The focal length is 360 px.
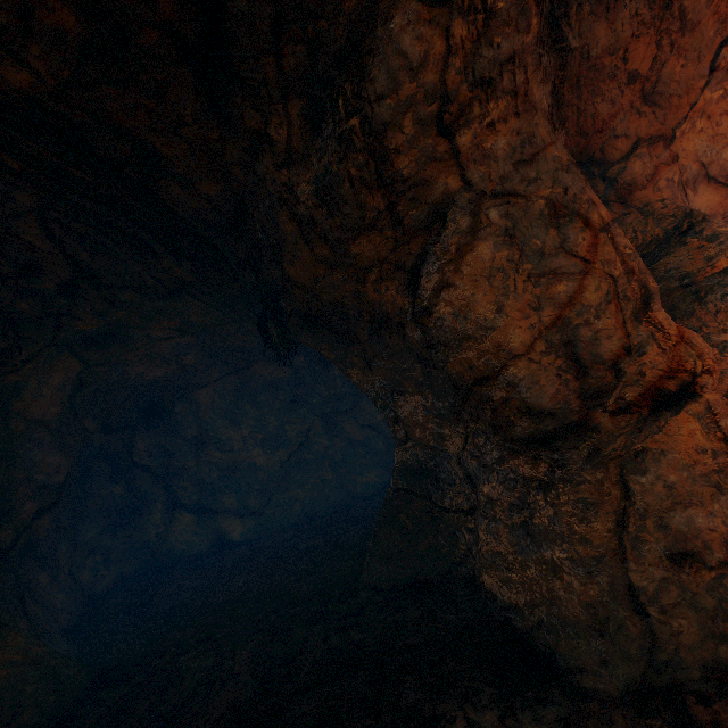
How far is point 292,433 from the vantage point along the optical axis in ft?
33.2

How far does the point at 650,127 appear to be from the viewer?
12.0 feet

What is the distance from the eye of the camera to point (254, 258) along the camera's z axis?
17.2 ft

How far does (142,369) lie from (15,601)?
3.89 meters

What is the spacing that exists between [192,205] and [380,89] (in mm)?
2894

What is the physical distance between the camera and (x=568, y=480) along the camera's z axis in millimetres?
2646

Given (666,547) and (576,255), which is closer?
(666,547)

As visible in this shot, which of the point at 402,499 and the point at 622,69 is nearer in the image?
the point at 622,69

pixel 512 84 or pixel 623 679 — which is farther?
pixel 512 84

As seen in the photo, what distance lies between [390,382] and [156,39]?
13.0 feet

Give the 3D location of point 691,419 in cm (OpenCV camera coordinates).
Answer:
(211, 36, 235)

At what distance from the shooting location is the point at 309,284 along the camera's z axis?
155 inches

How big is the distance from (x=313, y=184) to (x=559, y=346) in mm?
2349

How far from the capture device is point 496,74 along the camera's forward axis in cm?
239

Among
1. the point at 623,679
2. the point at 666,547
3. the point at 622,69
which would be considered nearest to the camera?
the point at 623,679

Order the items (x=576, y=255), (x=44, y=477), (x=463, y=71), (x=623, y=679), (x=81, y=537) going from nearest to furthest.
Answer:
(x=623, y=679)
(x=463, y=71)
(x=576, y=255)
(x=44, y=477)
(x=81, y=537)

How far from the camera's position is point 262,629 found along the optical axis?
4121 mm

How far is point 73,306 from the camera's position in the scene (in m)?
5.07

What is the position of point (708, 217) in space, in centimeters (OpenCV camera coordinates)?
(325, -138, 344)

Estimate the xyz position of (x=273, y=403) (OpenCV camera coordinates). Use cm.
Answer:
(-250, 108, 1005)

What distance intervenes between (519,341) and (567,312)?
42cm

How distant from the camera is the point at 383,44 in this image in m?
2.27

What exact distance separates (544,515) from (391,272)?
228cm
